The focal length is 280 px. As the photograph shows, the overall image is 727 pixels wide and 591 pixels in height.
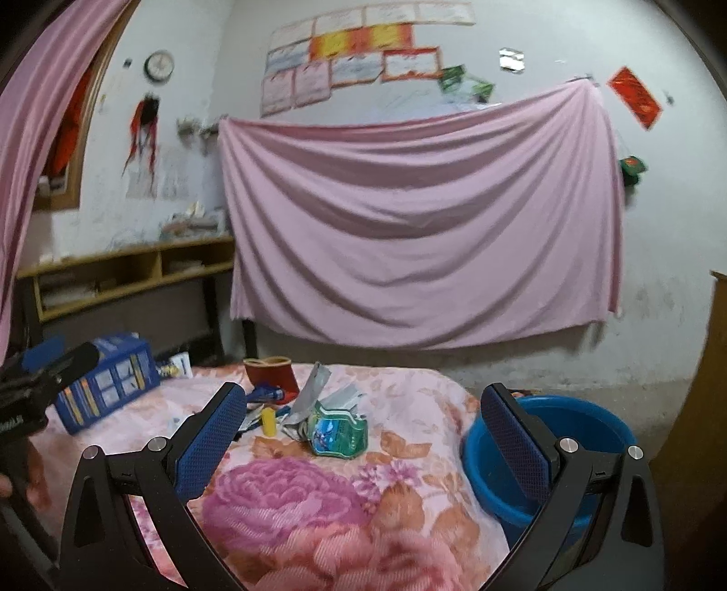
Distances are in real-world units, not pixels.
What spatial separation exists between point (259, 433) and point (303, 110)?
1.39 metres

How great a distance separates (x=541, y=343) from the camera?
106.7 centimetres

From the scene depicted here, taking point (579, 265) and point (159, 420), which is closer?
point (159, 420)

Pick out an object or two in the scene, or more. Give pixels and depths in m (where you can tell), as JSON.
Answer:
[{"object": "green packet", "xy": [338, 431], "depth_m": 0.271}, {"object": "blue basin", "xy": [590, 418]}]

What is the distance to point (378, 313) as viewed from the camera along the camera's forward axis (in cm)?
114.1

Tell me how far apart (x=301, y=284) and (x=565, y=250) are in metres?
1.13

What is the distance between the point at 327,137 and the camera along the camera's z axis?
1.06 meters

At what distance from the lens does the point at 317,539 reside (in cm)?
14.5

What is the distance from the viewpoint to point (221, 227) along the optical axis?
1.26m

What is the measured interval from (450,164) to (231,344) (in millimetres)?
1498

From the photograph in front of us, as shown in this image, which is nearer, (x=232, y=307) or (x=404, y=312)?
(x=404, y=312)

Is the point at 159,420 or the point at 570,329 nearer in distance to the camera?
the point at 159,420

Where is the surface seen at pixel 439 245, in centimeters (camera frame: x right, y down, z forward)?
(31.2, -22.7, 106.2)

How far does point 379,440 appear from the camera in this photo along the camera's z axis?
10.85 inches

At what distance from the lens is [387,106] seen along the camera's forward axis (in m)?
1.01

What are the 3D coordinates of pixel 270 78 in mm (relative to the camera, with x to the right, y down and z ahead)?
(-493, -1229, 1103)

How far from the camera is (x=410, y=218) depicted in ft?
3.48

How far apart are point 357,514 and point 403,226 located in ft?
3.39
